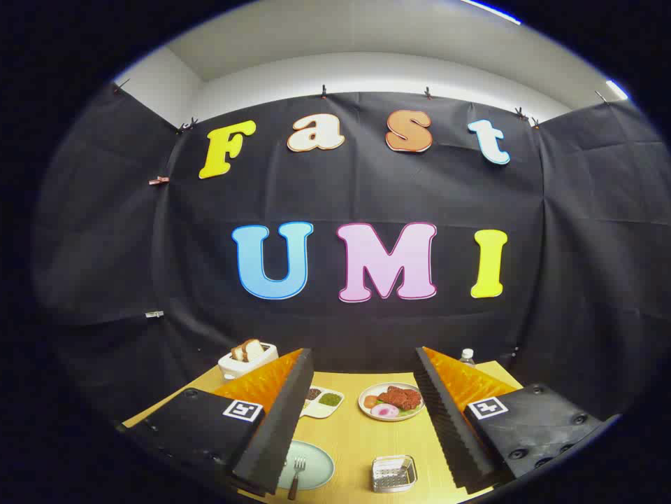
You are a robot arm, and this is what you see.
Measure the straight-line distance from the spot at x=262, y=142 to the spot at x=482, y=328.
a) 480.6 in b) 228.1 in c) 108.2 in d) 51.4 in
Answer: d
Find the distance between the spot at x=207, y=218 and the camera.
a) 23.1 in b) 34.2 in
Answer: b
Guess how far the spot at x=193, y=298 is from the lens.
a) 49.5 in b) 35.3 in
Answer: b
How much distance separates the camera from the spot at x=338, y=397?
a) 6.5 in b) 43.3 in c) 23.0 in d) 12.3 in
Answer: c
distance camera the spot at x=193, y=169
a) 34.5 in b) 24.1 in
Answer: a
How far away from the viewer does the spot at x=262, y=142 sit?
a) 15.7 in b) 33.2 in
Answer: b
Distance, the spot at x=338, y=397 to the spot at x=193, y=298?
a) 79.5 in b) 49.6 in c) 19.3 in d) 30.9 in
Answer: d
